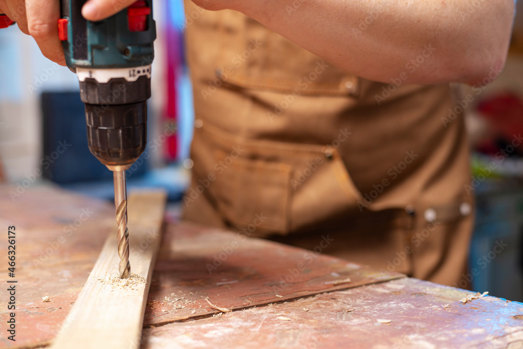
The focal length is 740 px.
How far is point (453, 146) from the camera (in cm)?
80.7
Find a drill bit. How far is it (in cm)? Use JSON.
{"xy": [122, 223], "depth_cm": 56.6}
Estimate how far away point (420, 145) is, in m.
0.78
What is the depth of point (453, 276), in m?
0.78
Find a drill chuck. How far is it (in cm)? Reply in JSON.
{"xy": [115, 114], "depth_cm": 53.8}
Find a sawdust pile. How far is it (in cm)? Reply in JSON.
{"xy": [124, 282], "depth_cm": 55.7}
